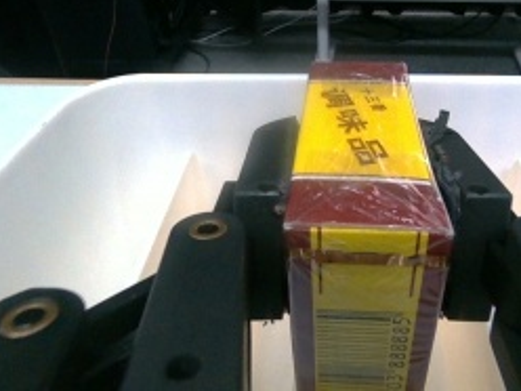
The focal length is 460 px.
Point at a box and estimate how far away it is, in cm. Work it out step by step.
Pixel: (366, 217)
Endpoints: (284, 227), (450, 227)
Size in the image = 450 - 284 = 166 px
Actual size ≈ 2.3 cm
Distance = focal length * actual size / size in the image = 460 * 2.3 / 166 = 6.4 cm
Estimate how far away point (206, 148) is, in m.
0.18
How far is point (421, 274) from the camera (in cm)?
6.6
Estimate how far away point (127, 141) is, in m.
0.18
